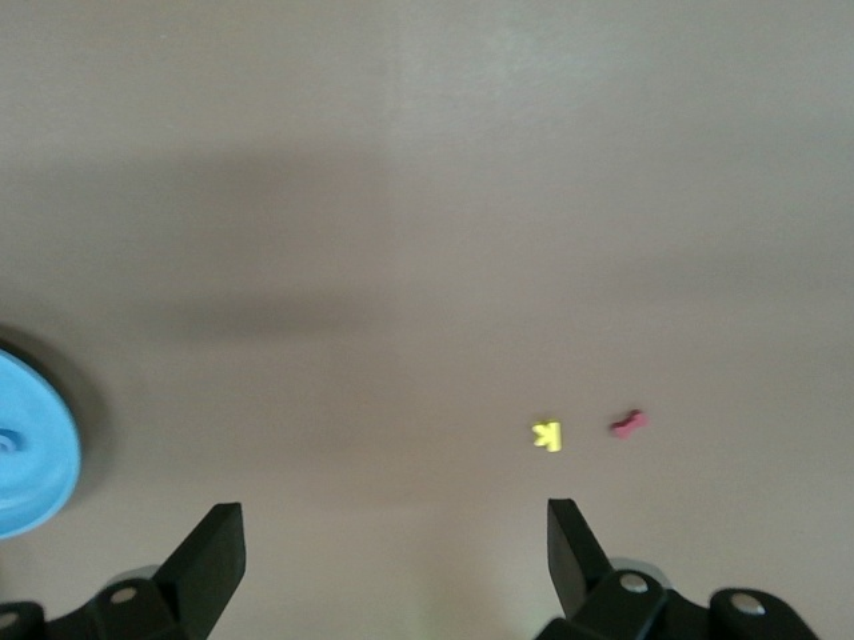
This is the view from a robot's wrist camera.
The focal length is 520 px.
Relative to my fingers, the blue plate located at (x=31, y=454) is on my left.
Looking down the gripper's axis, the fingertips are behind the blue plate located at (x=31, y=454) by 0.271 meters.
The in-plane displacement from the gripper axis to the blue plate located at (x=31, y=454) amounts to 0.330 meters left and 0.086 meters down.
